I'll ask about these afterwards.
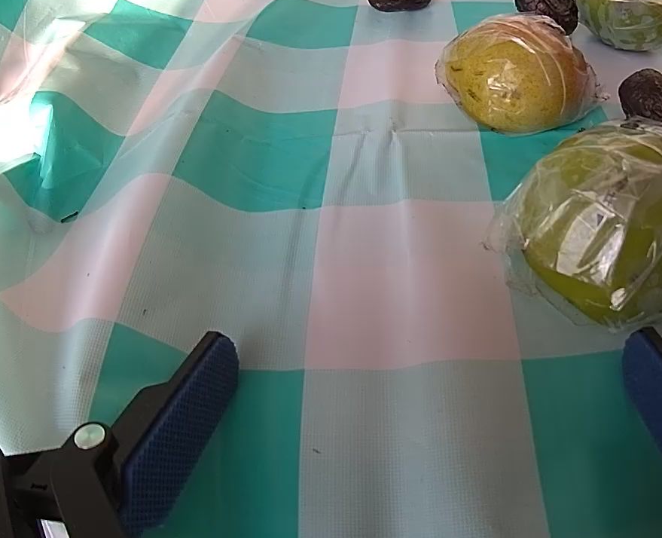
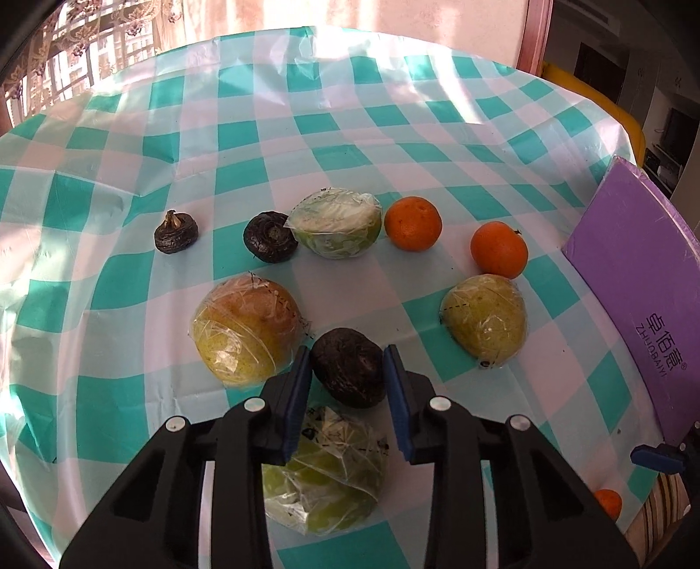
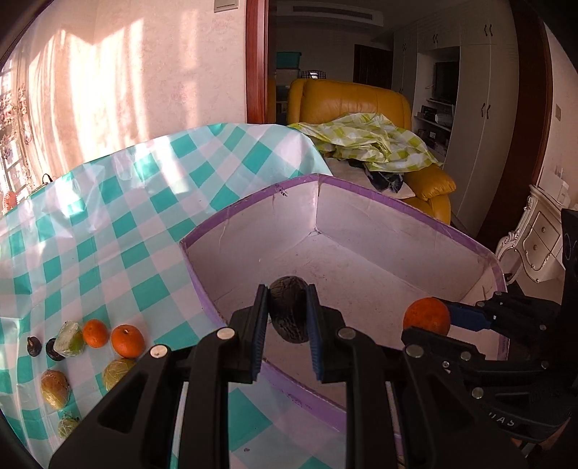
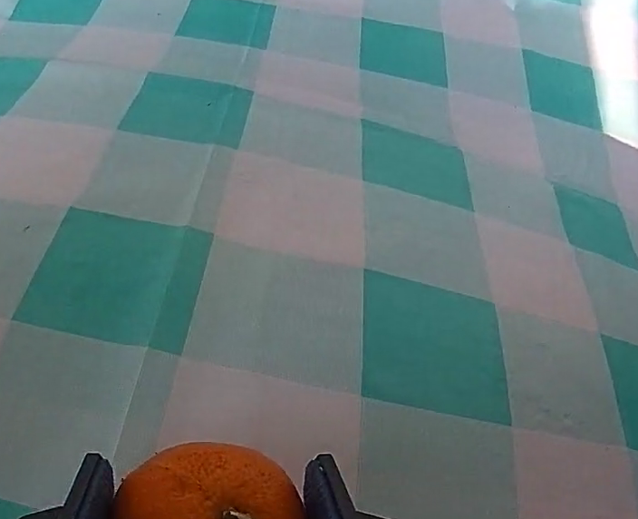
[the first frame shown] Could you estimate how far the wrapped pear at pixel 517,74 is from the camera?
5.7 in
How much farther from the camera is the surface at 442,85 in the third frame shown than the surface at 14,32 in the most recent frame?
62.0 in
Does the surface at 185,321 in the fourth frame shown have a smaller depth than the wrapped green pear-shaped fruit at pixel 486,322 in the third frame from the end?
No
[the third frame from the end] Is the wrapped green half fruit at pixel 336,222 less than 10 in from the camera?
Yes
